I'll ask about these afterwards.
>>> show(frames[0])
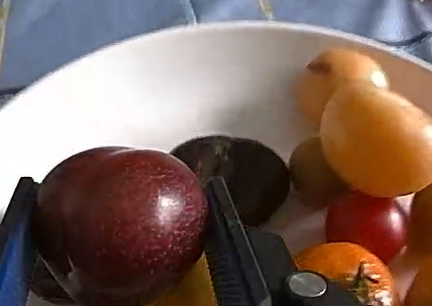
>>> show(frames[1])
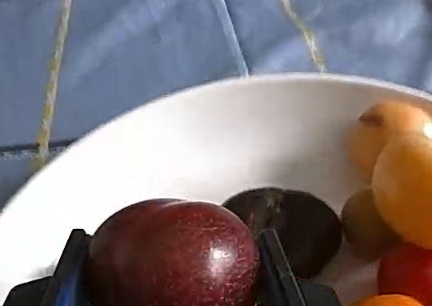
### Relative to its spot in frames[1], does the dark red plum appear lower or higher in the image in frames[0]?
higher

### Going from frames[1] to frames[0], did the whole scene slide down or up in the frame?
up

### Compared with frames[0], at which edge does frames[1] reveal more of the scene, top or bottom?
top

